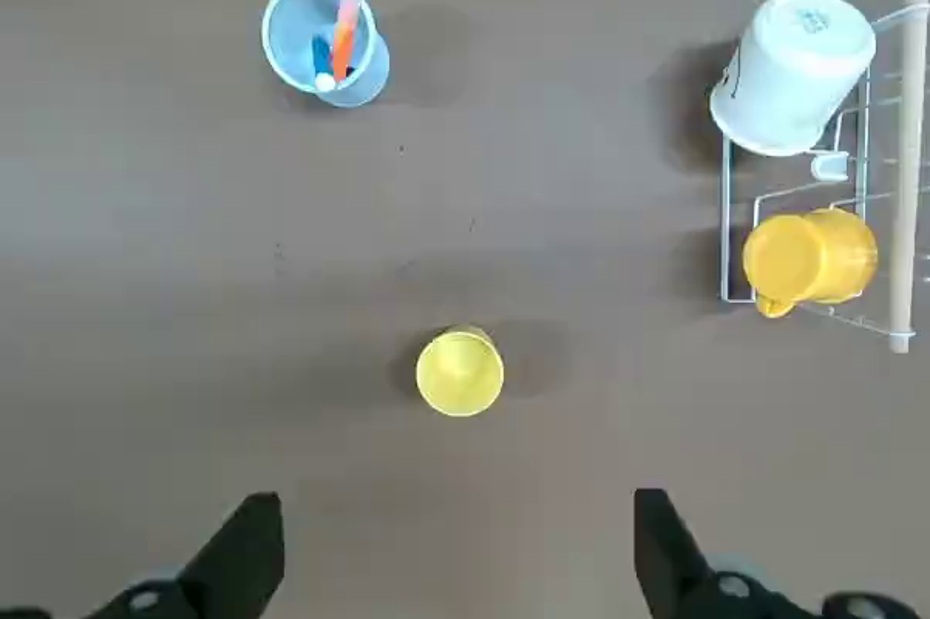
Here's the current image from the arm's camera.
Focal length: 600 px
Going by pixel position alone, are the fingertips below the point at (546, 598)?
no

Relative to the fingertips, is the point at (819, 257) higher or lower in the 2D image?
higher

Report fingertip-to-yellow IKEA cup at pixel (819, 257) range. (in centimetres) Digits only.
36.4

